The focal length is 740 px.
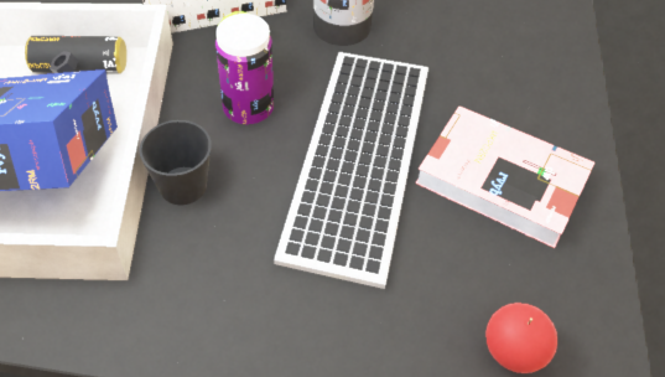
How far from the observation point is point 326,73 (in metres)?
1.056

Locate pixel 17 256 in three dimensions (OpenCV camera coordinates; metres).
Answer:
(-0.350, 0.076, 0.802)

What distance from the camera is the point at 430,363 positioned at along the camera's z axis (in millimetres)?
805

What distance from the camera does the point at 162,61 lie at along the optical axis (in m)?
1.011

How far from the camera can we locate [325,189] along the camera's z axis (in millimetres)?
914

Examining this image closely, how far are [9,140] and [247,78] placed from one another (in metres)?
0.295

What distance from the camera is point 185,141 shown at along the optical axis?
91.2 cm

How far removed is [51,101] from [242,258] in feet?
0.933

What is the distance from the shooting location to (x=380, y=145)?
0.958m

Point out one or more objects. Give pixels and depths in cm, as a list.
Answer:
- book (505,175): 92.0 cm
- keyboard (356,172): 93.0 cm
- nut (63,63): 96.4 cm

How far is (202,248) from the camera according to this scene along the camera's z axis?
2.872ft

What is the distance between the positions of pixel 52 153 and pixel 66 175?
1.13 inches

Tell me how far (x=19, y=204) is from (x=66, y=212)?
0.063 metres

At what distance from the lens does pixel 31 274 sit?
83.6 centimetres

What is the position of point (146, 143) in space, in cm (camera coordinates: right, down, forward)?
(-22.5, -5.4, 87.6)
